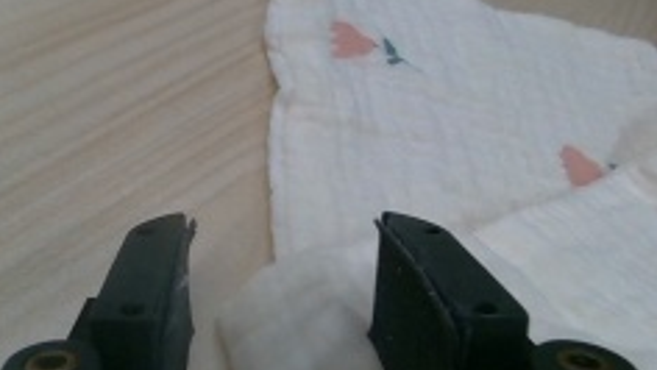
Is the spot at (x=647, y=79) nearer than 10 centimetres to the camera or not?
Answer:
No.
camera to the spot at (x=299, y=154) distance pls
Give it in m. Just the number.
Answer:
0.157
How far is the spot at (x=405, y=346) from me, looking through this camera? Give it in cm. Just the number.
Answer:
8.9
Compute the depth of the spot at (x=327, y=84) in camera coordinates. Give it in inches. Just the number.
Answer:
6.9
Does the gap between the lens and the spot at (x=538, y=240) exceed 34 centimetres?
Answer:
No.
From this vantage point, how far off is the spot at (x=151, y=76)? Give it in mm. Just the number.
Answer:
153
